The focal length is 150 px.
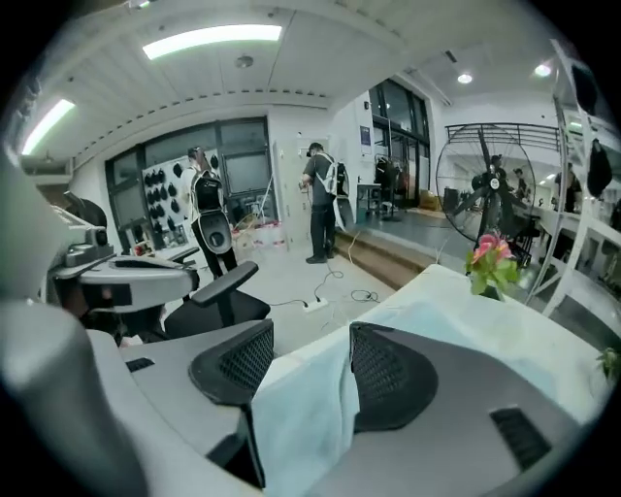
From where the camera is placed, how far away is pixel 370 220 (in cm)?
291.4

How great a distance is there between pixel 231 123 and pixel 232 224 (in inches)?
77.30

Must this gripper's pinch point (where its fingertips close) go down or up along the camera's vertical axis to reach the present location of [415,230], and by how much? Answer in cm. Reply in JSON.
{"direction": "up", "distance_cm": 41.3}

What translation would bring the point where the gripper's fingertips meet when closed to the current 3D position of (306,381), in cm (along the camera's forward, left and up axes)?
(4.2, 0.0, -10.9)

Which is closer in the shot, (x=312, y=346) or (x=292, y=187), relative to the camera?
(x=312, y=346)

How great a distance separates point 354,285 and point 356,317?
0.426 m

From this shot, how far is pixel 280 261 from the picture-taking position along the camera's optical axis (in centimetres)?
210.8

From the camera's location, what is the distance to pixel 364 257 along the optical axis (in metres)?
1.843

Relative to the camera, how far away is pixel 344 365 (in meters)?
0.164

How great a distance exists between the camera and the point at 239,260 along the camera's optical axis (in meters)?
2.212

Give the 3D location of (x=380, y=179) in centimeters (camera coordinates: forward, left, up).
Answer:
(313.4, -166.9, 175.2)

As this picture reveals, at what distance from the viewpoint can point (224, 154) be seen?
7.162 feet

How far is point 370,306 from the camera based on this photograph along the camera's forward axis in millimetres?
1194

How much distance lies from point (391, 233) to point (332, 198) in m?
1.126

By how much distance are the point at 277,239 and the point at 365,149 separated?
2.813m

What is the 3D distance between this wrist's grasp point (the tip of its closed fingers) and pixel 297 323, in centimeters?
112.1

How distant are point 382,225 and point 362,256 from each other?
1066mm

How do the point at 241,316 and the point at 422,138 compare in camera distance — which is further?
the point at 422,138

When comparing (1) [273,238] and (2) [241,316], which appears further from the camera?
(1) [273,238]

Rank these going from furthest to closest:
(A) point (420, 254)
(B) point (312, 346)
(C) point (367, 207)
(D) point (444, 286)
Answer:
1. (C) point (367, 207)
2. (A) point (420, 254)
3. (D) point (444, 286)
4. (B) point (312, 346)

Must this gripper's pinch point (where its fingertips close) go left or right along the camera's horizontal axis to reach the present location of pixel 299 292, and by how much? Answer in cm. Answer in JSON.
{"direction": "left", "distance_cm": 11.6}

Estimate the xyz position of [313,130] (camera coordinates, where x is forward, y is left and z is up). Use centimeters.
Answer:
(231.8, -4.5, 229.8)

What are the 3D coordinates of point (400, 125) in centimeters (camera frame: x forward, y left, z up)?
(319.8, -266.8, 379.6)

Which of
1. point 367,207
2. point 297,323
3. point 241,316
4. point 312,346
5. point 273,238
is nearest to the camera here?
point 312,346

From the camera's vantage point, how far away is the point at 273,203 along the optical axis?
2.766 meters

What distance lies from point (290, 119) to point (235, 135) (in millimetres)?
1065

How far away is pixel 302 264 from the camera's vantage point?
198.1 cm
